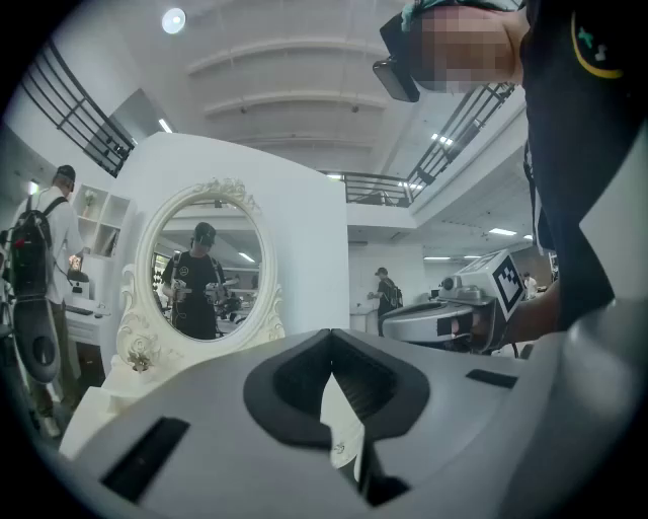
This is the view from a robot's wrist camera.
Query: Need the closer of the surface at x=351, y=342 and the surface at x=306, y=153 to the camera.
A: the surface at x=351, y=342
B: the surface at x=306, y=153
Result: A
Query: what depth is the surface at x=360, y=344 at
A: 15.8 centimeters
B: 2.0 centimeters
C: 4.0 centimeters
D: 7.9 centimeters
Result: D
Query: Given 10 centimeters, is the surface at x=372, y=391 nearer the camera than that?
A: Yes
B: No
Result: A
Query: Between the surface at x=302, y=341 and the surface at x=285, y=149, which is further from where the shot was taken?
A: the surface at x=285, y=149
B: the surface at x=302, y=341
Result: A
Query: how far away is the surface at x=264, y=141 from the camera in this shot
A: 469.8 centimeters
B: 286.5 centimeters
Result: B
